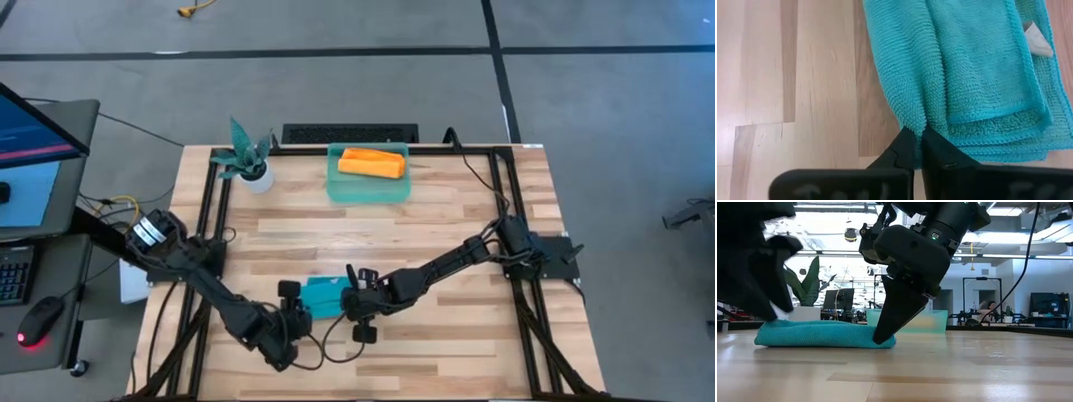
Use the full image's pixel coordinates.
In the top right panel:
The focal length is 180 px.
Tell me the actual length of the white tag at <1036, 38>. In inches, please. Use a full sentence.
In the real world, the longest dimension of the white tag at <1036, 38> is about 1.0 inches.
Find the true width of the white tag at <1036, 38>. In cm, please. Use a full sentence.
The span of the white tag at <1036, 38> from edge to edge is 1.1 centimeters.
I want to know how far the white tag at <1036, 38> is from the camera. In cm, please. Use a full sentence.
Seen from the camera, the white tag at <1036, 38> lies at a depth of 11.3 centimeters.
